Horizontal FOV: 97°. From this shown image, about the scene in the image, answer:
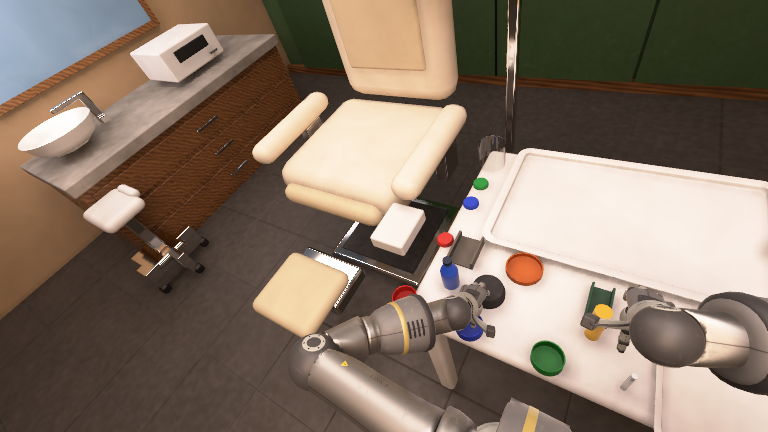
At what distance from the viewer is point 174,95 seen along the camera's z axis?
2514 millimetres

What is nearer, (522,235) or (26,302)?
(522,235)

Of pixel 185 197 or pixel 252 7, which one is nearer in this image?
pixel 185 197

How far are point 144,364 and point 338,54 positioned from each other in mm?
3177

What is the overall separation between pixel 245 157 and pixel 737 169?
3.349 metres

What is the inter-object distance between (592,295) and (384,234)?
2.202 ft

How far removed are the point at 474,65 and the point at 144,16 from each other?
9.235 ft

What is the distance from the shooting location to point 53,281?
277.2 cm

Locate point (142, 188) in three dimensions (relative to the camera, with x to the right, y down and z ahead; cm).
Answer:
(-163.6, -18.6, 233.4)

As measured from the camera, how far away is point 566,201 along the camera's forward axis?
1136 millimetres

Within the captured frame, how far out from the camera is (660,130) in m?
2.270

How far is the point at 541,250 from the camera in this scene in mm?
1025

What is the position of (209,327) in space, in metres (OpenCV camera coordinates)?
(-1.072, 0.685, 2.117)

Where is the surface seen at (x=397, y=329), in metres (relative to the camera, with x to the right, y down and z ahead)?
(0.026, 0.214, 0.651)

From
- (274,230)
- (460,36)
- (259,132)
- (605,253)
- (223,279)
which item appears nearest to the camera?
(605,253)

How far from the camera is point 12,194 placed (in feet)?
8.258

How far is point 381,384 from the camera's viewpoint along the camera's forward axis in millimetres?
527

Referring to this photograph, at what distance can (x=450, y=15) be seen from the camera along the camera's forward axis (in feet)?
4.713

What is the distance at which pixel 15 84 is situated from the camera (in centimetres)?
237.0

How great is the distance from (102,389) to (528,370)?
2399mm

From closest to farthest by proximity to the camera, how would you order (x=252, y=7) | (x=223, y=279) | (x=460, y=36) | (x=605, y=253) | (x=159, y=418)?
(x=605, y=253)
(x=159, y=418)
(x=223, y=279)
(x=460, y=36)
(x=252, y=7)

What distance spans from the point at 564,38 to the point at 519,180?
1863mm

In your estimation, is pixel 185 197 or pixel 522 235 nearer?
pixel 522 235
